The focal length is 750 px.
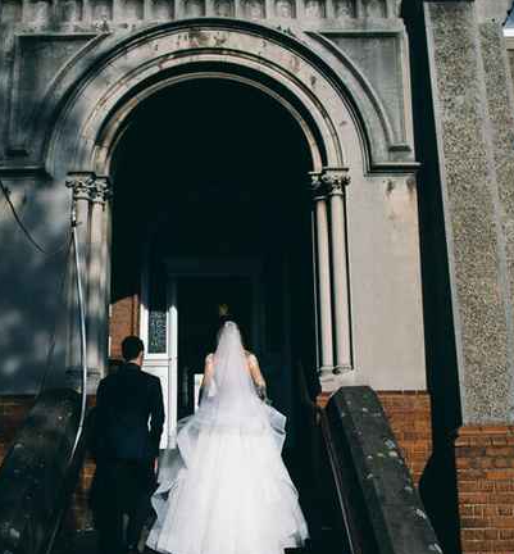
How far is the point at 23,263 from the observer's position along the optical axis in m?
7.10

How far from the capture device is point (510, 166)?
23.7ft

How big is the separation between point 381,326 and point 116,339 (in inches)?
146

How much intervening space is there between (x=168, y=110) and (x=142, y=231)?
77.7 inches

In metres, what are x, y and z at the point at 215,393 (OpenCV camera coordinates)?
(-0.35, 0.98, 6.34)

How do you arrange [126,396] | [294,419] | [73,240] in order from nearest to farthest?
[126,396] → [73,240] → [294,419]

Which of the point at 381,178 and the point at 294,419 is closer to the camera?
the point at 381,178

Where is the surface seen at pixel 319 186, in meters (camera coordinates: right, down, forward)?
(0.61, -0.88, 7.45)

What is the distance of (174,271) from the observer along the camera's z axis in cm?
981

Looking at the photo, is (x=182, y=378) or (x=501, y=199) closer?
(x=501, y=199)

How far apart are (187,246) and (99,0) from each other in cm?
321

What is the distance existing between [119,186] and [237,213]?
5.37 feet

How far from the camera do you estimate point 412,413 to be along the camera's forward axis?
6819mm

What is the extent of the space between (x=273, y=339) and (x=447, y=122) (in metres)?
3.69

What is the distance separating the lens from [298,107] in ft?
25.1

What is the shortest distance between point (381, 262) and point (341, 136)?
4.33ft

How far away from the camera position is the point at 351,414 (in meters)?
6.04

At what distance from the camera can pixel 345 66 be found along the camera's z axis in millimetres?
7702

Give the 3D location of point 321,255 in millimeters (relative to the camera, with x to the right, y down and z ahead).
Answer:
(623, -203, 7356)

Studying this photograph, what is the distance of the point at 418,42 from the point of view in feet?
25.1

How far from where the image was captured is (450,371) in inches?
259

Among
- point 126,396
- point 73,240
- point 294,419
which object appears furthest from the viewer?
point 294,419
